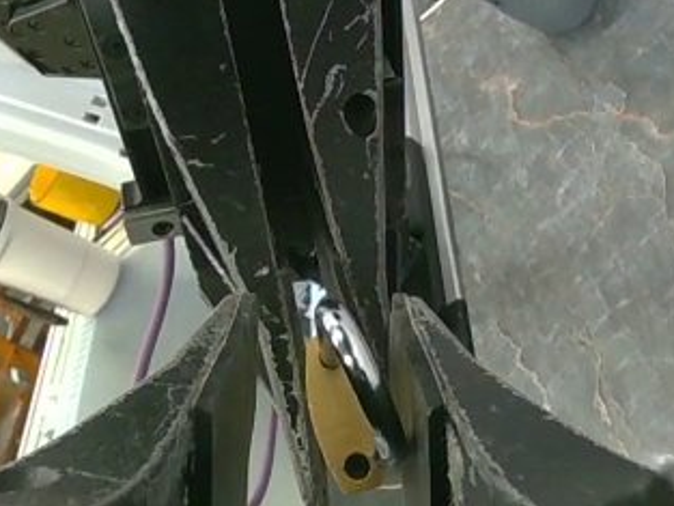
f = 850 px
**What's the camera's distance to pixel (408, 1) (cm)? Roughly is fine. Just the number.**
70

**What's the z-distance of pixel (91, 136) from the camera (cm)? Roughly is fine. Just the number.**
44

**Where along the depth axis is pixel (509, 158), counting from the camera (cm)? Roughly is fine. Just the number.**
51

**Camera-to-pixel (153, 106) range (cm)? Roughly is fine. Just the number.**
17

